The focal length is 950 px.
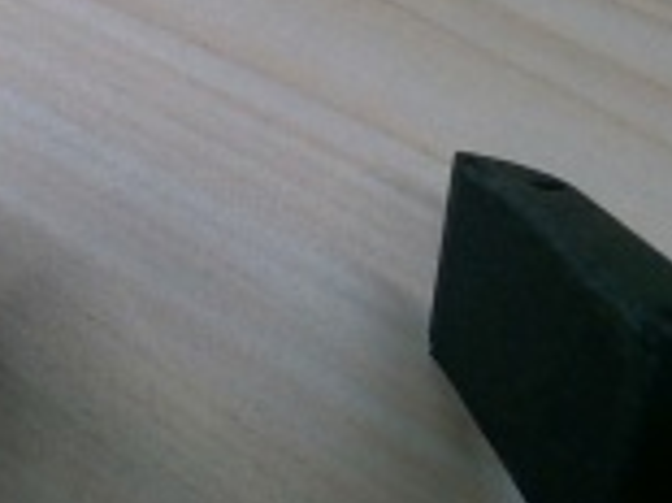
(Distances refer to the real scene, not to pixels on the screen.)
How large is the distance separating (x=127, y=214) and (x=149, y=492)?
3.3 cm

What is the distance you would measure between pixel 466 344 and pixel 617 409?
22 mm

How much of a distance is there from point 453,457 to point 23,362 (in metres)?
0.048

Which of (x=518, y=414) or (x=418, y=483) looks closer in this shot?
(x=518, y=414)

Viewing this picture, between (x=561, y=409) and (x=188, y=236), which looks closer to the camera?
(x=561, y=409)

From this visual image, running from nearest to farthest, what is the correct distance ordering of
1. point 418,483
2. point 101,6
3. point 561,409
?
point 561,409 < point 418,483 < point 101,6

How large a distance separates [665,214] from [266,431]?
5.8 centimetres

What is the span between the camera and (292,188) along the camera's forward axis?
0.121m

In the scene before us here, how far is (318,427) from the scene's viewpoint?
0.355 feet

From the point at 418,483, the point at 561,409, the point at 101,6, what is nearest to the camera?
the point at 561,409

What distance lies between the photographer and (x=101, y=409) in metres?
0.104

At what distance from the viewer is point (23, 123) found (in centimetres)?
11.7

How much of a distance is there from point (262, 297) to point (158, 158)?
0.88 inches

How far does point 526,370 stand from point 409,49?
63 millimetres

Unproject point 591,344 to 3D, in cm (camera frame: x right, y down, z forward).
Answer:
(1.8, 0.6, 7.6)

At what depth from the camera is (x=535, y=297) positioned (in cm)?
8.2

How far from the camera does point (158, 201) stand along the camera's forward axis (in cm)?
11.6

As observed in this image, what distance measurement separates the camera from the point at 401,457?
4.28 inches

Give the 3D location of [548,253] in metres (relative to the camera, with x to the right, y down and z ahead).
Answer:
(0.016, 0.000, 0.080)

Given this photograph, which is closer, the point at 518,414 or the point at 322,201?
the point at 518,414

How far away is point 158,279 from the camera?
11.2cm

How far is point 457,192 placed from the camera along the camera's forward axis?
91 mm

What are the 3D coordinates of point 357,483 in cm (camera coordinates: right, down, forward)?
(0.2, 2.4, 10.6)
